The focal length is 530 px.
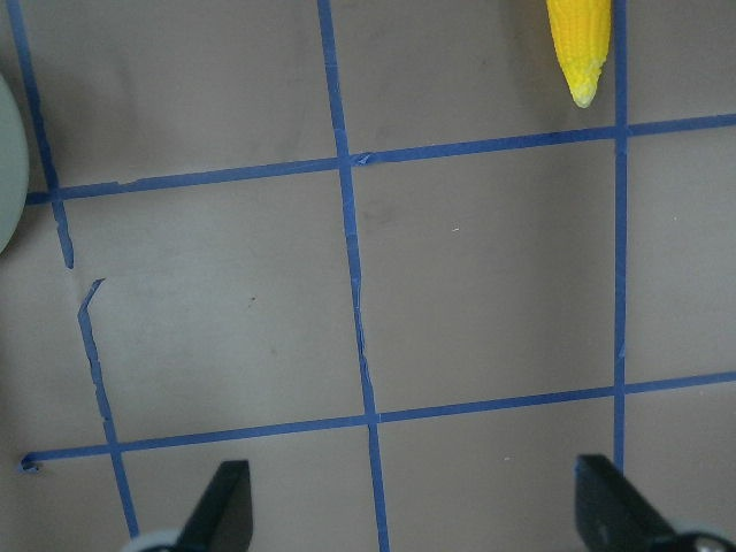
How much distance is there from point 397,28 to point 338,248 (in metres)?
0.188

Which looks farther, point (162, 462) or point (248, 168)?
point (162, 462)

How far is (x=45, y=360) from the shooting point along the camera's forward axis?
490mm

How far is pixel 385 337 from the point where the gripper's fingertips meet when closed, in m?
0.337

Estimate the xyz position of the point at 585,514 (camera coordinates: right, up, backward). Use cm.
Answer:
(5.7, -6.2, -14.0)

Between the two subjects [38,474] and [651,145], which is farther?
[38,474]

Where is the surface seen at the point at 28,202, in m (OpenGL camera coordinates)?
(-0.290, 0.064, -0.452)

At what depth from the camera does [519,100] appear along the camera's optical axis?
17.63 inches

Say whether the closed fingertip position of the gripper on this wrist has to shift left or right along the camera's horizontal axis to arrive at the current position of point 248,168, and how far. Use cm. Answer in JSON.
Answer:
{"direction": "left", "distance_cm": 11.4}

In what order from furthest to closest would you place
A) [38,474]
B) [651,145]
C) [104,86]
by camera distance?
[38,474]
[651,145]
[104,86]

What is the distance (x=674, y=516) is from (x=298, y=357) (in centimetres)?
43.4

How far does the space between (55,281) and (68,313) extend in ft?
0.101

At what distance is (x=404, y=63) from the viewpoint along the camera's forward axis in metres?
0.437

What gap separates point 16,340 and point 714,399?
2.195ft

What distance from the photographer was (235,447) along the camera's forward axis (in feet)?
1.708

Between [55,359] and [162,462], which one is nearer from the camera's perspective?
[55,359]

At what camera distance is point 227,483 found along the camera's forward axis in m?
0.131

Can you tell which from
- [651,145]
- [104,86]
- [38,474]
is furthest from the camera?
[38,474]

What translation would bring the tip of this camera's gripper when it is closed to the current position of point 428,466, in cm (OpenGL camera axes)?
(4.7, -13.1, -37.5)

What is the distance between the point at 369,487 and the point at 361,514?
0.109ft

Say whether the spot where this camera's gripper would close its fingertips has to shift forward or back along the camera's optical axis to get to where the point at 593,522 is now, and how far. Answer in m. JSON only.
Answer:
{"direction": "back", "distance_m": 0.027}

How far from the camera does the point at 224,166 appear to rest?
45.2 centimetres

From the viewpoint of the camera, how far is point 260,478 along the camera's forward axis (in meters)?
0.531

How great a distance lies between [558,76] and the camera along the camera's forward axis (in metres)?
0.444

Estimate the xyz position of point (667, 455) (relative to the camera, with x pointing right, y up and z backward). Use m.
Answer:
(0.305, -0.182, -0.544)

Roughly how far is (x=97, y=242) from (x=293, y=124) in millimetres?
200

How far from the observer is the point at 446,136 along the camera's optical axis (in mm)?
453
